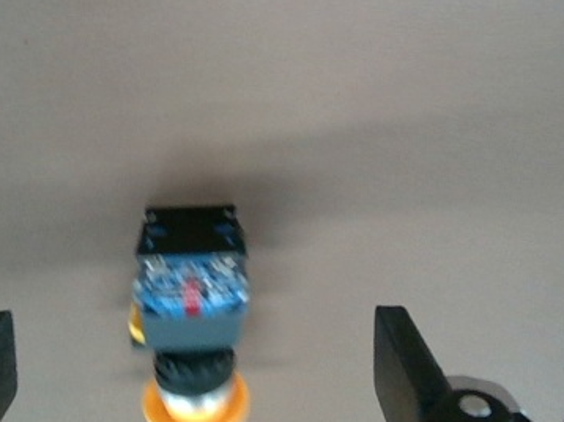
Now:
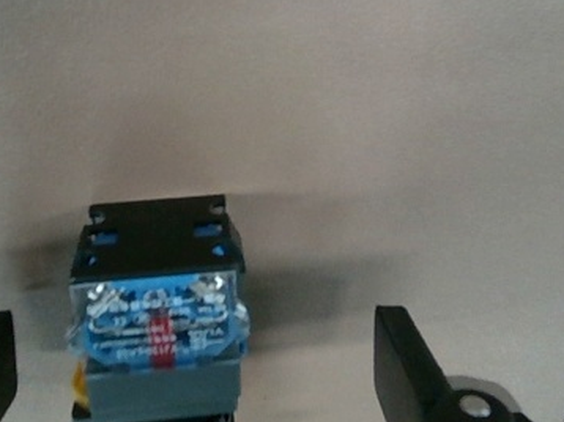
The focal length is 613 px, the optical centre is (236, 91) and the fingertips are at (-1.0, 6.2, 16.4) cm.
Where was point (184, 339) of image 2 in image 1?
[207, 297]
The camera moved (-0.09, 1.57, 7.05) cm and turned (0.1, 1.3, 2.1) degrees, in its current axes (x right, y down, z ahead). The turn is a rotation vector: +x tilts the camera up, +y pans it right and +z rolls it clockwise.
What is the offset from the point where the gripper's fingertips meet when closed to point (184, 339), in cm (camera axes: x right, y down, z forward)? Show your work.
Same point in image 1: (207, 297)
Lens distortion: small
With the camera's turn undone = (207, 297) rotated by (-0.1, -1.3, -2.1) degrees = (201, 300)
Shift in y = 300 - 339 = -39 px
Pixels from centre = 300 - 91 = 209 px
Depth = (focal length × move down - pixels from centre × move ahead) / shift = (613 × 1.57 - 209 × 7.05) / (-39) = (962.41 - 1473.45) / (-39) = -511.04 / (-39) = 13.1 cm
Right of the camera = (x - centre x) × depth / focal length = (184 - 236) × 13.1 / 613 = -1.1 cm
Down from the camera = (y - centre y) × depth / focal length = (339 - 91) × 13.1 / 613 = 5.3 cm
From the fingertips = (right, down, depth) - fingertips = (-1.1, 5.3, 13.1) - (-1.0, 6.2, 16.4) = (-0.1, -0.9, -3.3) cm
Between the fingers? maybe
